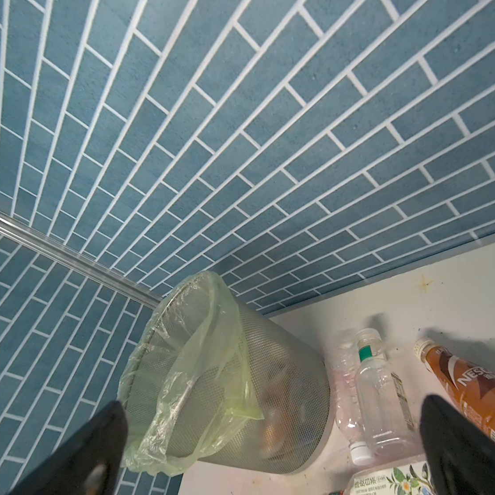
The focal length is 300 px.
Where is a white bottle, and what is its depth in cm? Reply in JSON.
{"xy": [393, 442], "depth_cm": 38.2}
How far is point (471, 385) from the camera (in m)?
0.342
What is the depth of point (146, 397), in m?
0.523
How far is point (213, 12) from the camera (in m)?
0.325
